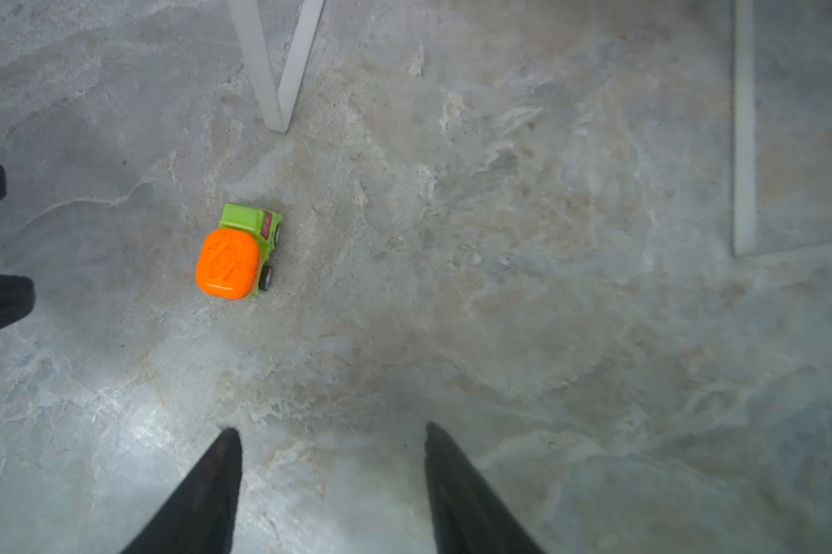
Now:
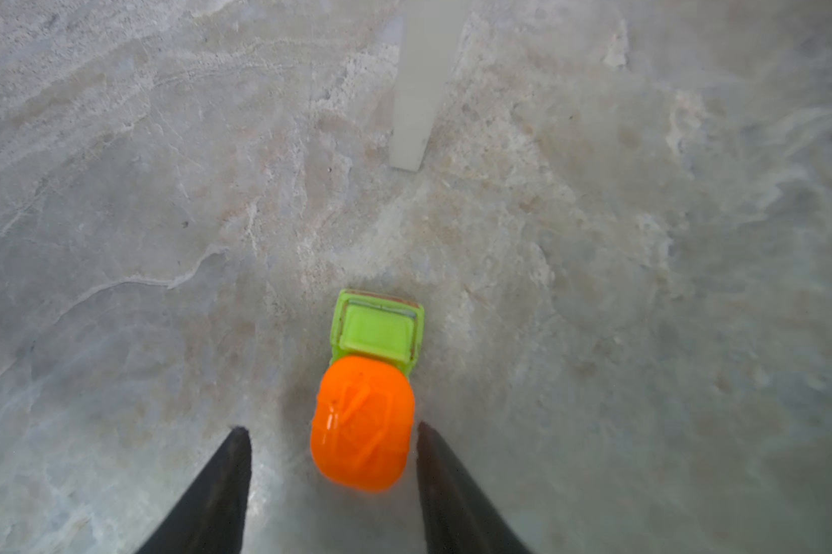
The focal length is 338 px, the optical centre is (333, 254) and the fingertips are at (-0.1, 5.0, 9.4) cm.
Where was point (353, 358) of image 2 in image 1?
[223, 228]
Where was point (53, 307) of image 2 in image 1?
[20, 218]
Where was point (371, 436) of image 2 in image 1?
[228, 265]
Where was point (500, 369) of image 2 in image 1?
[330, 255]
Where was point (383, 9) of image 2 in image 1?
[270, 25]
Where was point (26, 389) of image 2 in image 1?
[0, 273]
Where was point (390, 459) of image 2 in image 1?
[239, 277]
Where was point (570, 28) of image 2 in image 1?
[390, 48]
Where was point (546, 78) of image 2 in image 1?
[372, 79]
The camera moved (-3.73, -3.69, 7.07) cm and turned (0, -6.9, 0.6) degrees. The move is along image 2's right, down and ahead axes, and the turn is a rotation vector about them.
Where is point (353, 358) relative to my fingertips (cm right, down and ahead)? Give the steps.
Match in image 1: (223, 228)
Lens distortion: small
Corrected for the turn = (223, 228) rotated by (0, 6.9, -0.6) degrees = (266, 230)
Shift in y = 230 − 358 = -128 px
Pixels from centre = 230 − 254 = -24 px
Depth = (focal length × move down − pixels from centre × move ahead) / shift = (338 × (-3.69) − (-24) × 7.07) / (-128) = (-1247.22 − (-169.68)) / (-128) = -1077.54 / (-128) = 8.4 cm
Right of the camera ≈ 0.5 cm
Down from the camera ≈ 2.4 cm
Offset = (right, down, depth) − fingertips = (0.5, 2.4, 8.4) − (-0.1, 5.0, 9.4) = (0.6, -2.6, -1.0) cm
Between the fingers? no
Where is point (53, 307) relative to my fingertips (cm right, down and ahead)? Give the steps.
Match in image 1: (20, 218)
Lens distortion: small
Corrected for the turn = (20, 218) rotated by (0, 6.9, -0.6) degrees = (88, 224)
Shift in y = 224 − 307 = -83 px
Pixels from centre = 224 − 254 = -30 px
Depth = (focal length × move down − pixels from centre × move ahead) / shift = (338 × (-3.69) − (-30) × 7.07) / (-83) = (-1247.22 − (-212.1)) / (-83) = -1035.12 / (-83) = 12.5 cm
Right of the camera ≈ -10.4 cm
Down from the camera ≈ 1.8 cm
Offset = (right, down, depth) − fingertips = (-10.4, 1.8, 12.5) − (-0.1, 5.0, 9.4) = (-10.3, -3.2, 3.1) cm
Between the fingers? no
